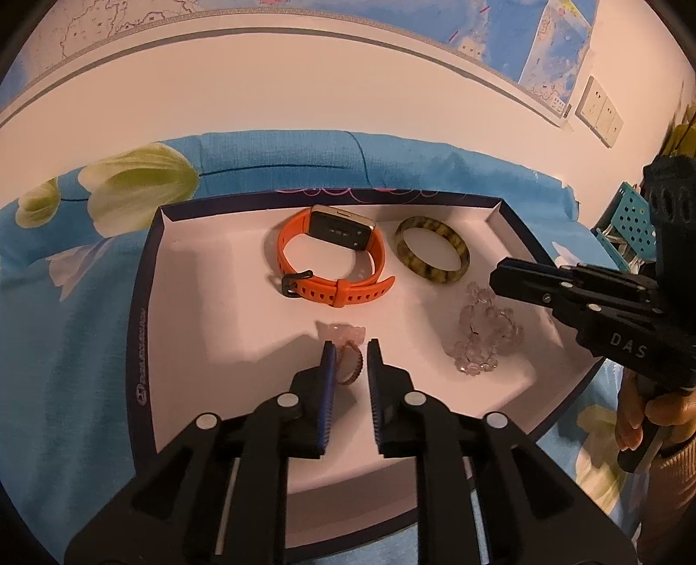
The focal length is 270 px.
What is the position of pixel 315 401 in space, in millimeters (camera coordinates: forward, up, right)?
(77, -38, -11)

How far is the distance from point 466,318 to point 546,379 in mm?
84

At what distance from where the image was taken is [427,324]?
157mm

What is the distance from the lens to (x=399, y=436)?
6.4 cm

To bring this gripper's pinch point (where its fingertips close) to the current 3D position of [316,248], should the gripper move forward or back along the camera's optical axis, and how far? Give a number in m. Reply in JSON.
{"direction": "forward", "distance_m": 0.043}

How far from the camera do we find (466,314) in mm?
167

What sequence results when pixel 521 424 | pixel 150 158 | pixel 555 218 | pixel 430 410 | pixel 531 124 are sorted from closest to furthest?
pixel 430 410
pixel 521 424
pixel 150 158
pixel 531 124
pixel 555 218

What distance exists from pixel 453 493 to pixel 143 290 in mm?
147

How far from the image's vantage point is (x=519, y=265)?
0.141m

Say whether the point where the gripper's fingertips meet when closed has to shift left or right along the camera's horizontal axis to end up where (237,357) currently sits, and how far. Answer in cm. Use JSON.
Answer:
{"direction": "left", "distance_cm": 5.6}

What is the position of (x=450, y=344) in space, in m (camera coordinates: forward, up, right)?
(0.151, -0.039, 0.061)

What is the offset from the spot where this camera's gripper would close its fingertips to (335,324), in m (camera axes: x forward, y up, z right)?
(0.013, 0.011, -0.008)

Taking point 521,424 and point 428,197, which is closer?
point 521,424

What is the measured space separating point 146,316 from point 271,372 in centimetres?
6.9

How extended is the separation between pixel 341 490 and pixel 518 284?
14.1cm

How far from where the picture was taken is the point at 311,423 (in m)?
0.068

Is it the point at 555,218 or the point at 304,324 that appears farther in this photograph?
the point at 555,218

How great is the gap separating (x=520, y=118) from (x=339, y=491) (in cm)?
42.0

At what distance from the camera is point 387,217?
20.1cm

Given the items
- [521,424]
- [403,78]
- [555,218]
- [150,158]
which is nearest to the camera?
[521,424]

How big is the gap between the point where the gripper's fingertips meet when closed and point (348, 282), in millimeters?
35

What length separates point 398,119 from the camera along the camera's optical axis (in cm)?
22.9

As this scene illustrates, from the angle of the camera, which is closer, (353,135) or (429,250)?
(429,250)

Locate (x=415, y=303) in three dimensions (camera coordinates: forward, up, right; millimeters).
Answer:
(164, -15, 40)

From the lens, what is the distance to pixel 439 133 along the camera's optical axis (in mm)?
253

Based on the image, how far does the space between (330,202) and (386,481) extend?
0.170m

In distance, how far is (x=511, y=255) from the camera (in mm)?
228
